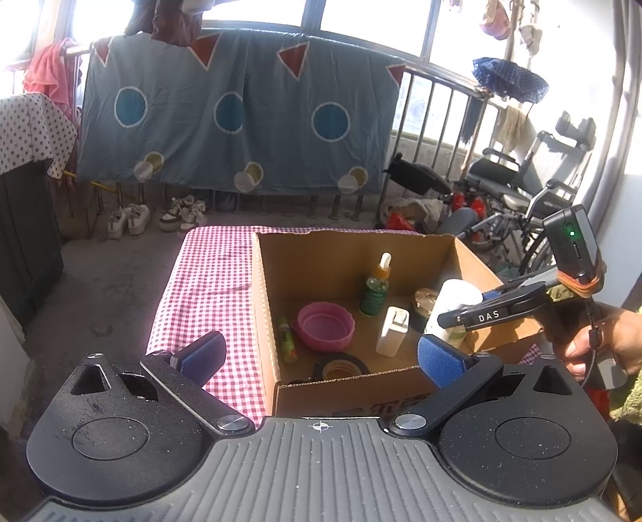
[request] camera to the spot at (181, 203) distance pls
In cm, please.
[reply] approx. 138.7 centimeters
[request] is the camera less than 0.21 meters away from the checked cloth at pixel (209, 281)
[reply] no
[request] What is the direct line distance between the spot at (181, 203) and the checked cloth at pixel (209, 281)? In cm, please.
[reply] approx. 116.8 centimeters
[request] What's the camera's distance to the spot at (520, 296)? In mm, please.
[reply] approx. 216 millimeters
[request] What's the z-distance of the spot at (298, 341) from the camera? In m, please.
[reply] approx. 0.343 meters
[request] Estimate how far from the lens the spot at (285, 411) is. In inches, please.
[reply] approx. 7.9 inches
